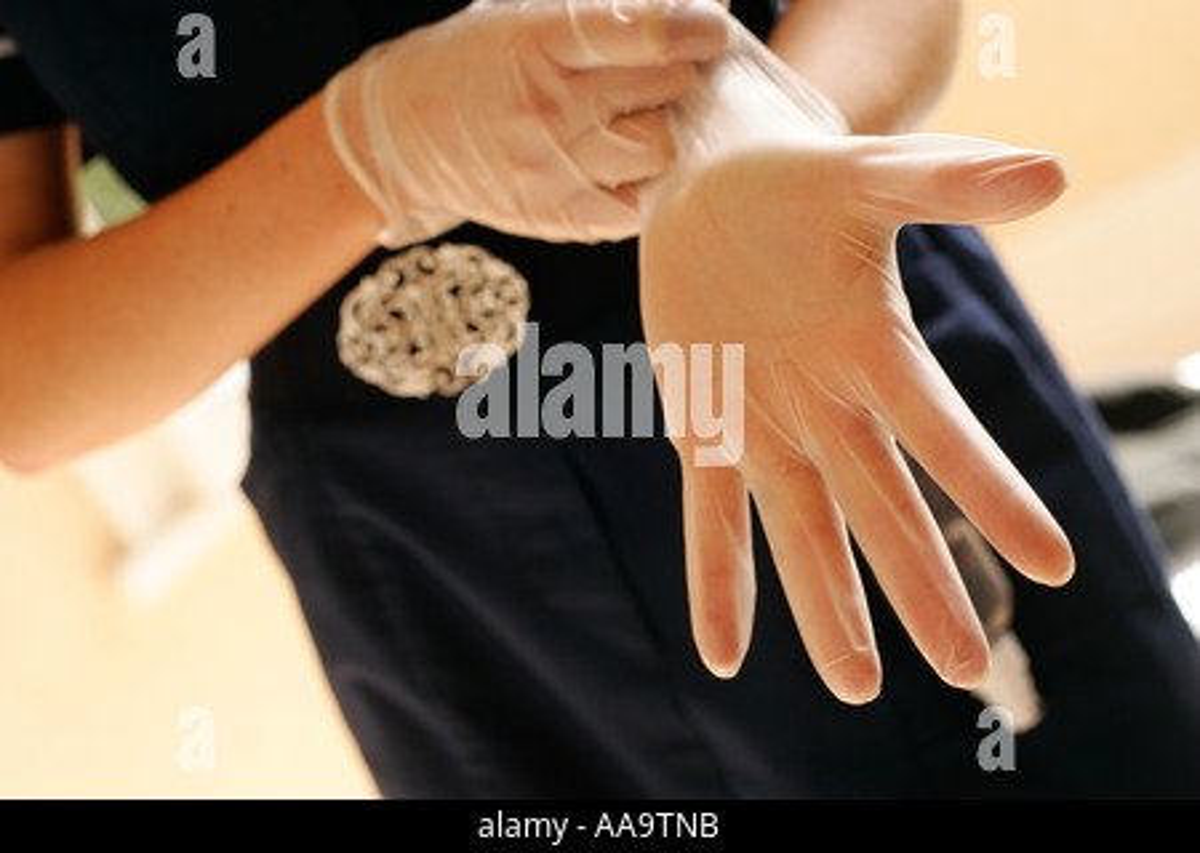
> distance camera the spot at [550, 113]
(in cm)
54.1
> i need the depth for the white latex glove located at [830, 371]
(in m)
0.484
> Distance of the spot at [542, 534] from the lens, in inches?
26.4
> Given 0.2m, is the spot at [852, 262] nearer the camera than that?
no
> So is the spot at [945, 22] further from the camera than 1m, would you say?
no
